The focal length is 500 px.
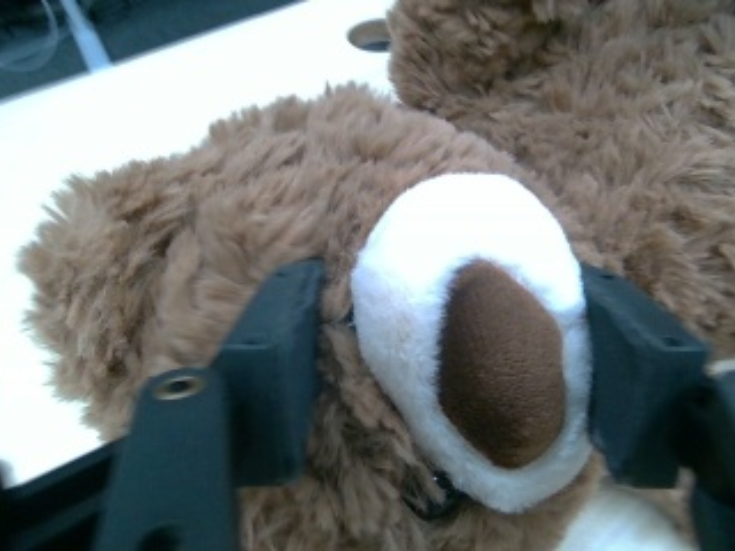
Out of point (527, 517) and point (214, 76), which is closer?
point (527, 517)

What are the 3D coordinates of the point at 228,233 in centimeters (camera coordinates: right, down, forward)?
(-3.0, -0.9, 11.0)

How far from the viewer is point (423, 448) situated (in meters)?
0.089

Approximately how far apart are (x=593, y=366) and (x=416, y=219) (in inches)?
1.60

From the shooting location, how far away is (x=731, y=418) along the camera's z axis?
0.060 metres

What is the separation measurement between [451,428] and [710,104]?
0.440 feet

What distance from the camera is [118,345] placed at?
0.112 meters

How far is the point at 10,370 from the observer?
0.209 m

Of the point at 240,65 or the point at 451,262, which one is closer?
the point at 451,262

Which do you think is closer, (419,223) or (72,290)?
(419,223)

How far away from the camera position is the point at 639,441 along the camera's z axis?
0.073 m

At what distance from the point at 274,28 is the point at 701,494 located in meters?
0.395

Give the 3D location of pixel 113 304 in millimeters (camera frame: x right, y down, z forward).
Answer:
(-56, 6, 114)

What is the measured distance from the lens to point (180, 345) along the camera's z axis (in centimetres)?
10.3

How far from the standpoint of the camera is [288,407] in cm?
7.6

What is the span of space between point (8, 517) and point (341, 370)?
5.1cm

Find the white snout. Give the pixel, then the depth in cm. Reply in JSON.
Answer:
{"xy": [474, 334], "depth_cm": 8.3}

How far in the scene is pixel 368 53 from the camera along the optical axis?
345 millimetres
